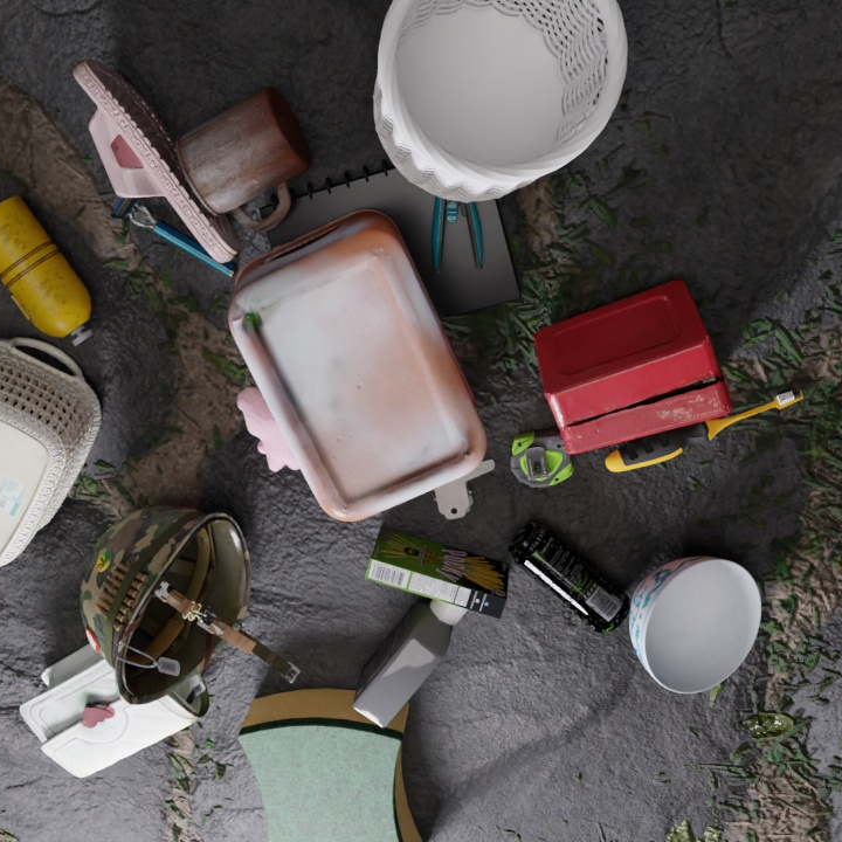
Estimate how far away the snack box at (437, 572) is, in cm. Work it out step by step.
Opposite edges: (372, 552), (507, 593)
Physical span across the line of sight ≈ 15.3 cm
Apparent span = √((507 − 372)² + (593 − 552)²) = 141 px
Focal length ≈ 1070 px
Depth = focal length × physical span / apparent span = 1070 × 15.3 / 141 = 116.1 cm
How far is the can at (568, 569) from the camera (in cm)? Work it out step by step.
Opposite edges: (517, 532), (622, 621)
Physical span across the line of sight ≈ 14.7 cm
Apparent span = √((622 − 517)² + (621 − 532)²) = 138 px
Depth = focal length × physical span / apparent span = 1070 × 14.7 / 138 = 114.0 cm
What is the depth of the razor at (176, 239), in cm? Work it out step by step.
Opposite edges: (115, 203), (235, 266)
Physical span across the line of sight ≈ 14.4 cm
Apparent span = √((235 − 115)² + (266 − 203)²) = 136 px
Depth = focal length × physical span / apparent span = 1070 × 14.4 / 136 = 113.3 cm
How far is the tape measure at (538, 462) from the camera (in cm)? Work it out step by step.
Opposite edges: (510, 459), (571, 460)
Physical span across the line of sight ≈ 6.4 cm
Apparent span = √((571 − 510)² + (460 − 459)²) = 61 px
Depth = focal length × physical span / apparent span = 1070 × 6.4 / 61 = 112.3 cm
